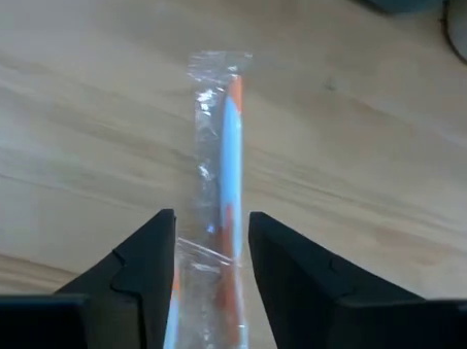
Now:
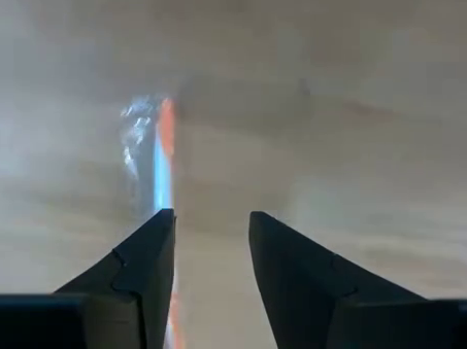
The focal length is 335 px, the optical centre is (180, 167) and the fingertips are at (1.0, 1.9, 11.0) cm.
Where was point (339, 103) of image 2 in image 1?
[351, 100]
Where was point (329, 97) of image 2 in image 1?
[345, 94]
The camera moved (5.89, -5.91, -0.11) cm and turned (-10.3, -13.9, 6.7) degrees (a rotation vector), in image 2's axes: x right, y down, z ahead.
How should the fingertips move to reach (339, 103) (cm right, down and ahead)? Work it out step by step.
In image 1: (351, 100)
Lens distortion: small
Without the rotation = (351, 100) rotated by (10.3, 13.9, -6.7) degrees = (472, -16)
Parallax in x = 472 − 339 = 133 px
Pixels from centre = 472 − 180 = 292 px
Depth = (focal length × move right − pixels from centre × move ahead) / parallax = (335 × 5.89 − 292 × (-0.11)) / 133 = (1973.15 − (-32.12)) / 133 = 2005.27 / 133 = 15.1 cm
Right of the camera = (x − centre x) × depth / focal length = (339 − 180) × 15.1 / 335 = 7.2 cm
Down from the camera = (y − centre y) × depth / focal length = (103 − 167) × 15.1 / 335 = -2.9 cm
Offset = (right, down, depth) − fingertips = (7.2, -2.9, 15.1) − (1.0, 1.9, 11.0) = (6.2, -4.8, 4.1) cm
Between the fingers? no
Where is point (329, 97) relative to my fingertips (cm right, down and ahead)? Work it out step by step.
In image 1: (345, 94)
Lens distortion: small
Without the rotation = (345, 94) rotated by (10.3, 13.9, -6.7) degrees = (463, -22)
Parallax in x = 463 − 329 = 134 px
Pixels from centre = 463 − 180 = 283 px
Depth = (focal length × move right − pixels from centre × move ahead) / parallax = (335 × 5.89 − 283 × (-0.11)) / 134 = (1973.15 − (-31.13)) / 134 = 2004.28 / 134 = 15.0 cm
Right of the camera = (x − centre x) × depth / focal length = (329 − 180) × 15.0 / 335 = 6.7 cm
Down from the camera = (y − centre y) × depth / focal length = (97 − 167) × 15.0 / 335 = -3.1 cm
Offset = (right, down, depth) − fingertips = (6.7, -3.1, 15.0) − (1.0, 1.9, 11.0) = (5.7, -5.0, 4.0) cm
Between the fingers? no
